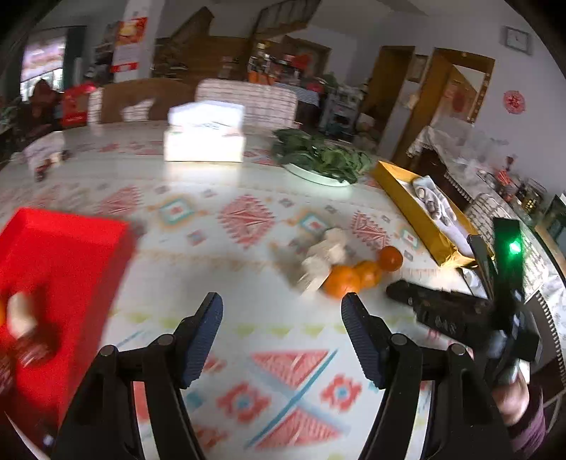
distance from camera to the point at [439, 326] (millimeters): 126
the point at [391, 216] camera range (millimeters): 375
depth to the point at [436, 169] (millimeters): 1309
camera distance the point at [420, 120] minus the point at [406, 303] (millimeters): 1845
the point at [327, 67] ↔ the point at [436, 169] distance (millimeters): 3846
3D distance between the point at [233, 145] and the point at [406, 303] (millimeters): 350
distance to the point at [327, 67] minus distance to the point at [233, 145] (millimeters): 3182
